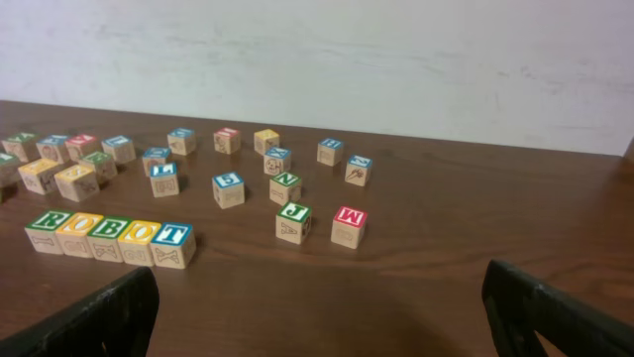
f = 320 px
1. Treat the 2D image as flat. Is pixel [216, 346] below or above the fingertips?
Below.
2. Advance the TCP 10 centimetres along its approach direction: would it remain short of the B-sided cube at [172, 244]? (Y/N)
Y.
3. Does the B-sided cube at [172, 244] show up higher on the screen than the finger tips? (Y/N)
Y.
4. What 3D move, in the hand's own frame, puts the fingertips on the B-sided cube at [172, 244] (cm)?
left: 13.0, down: 10.6 and forward: 16.7
